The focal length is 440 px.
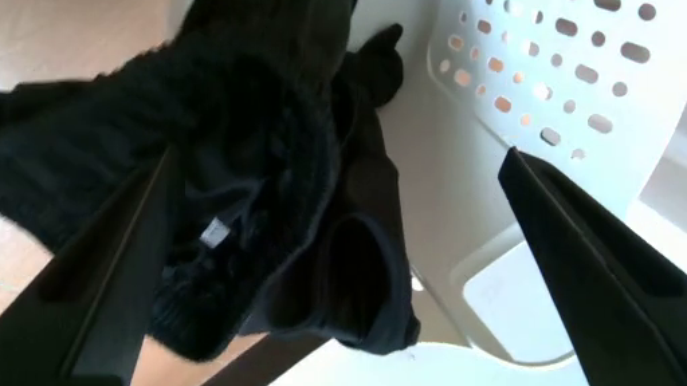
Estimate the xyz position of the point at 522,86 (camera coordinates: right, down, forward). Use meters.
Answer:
(0.192, -0.115, 0.476)

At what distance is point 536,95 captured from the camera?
18.32 inches

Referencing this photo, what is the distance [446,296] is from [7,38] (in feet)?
1.681

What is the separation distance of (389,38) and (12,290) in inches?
25.32

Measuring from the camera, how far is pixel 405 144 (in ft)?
1.774

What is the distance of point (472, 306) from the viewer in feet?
1.408

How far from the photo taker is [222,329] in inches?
8.99

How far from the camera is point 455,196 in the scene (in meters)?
0.495

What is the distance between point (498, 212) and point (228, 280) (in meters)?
0.330

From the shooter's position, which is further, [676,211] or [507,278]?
[676,211]

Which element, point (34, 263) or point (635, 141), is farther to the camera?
point (34, 263)

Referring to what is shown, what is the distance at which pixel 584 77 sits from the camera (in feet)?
1.381

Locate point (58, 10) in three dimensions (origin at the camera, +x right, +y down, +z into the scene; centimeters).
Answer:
(-29.0, -18.7, 41.5)

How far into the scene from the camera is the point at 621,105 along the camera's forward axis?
1.310 ft

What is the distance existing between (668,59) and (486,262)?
8.99 inches

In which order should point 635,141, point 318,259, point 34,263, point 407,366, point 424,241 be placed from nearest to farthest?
point 318,259, point 635,141, point 424,241, point 34,263, point 407,366

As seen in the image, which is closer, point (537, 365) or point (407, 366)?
point (537, 365)

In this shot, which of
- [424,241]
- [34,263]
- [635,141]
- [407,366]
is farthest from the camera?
[407,366]

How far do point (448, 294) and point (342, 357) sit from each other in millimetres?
460

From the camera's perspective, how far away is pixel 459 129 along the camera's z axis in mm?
523

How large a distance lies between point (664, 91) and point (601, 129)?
58mm

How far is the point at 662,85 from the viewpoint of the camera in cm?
36.9

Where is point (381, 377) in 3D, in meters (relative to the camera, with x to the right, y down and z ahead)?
(0.067, 0.326, 0.778)
